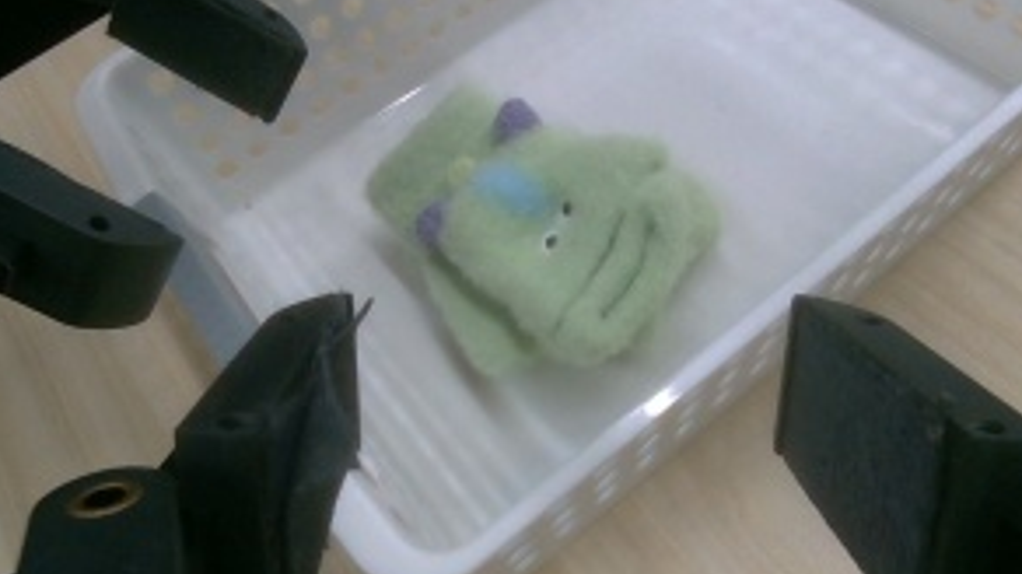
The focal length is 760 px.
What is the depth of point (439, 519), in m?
0.242
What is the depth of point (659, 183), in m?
0.222
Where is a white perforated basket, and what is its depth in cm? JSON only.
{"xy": [848, 29], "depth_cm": 31.1}
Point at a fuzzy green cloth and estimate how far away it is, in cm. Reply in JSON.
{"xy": [554, 218], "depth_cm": 24.3}
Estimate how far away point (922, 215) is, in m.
0.218
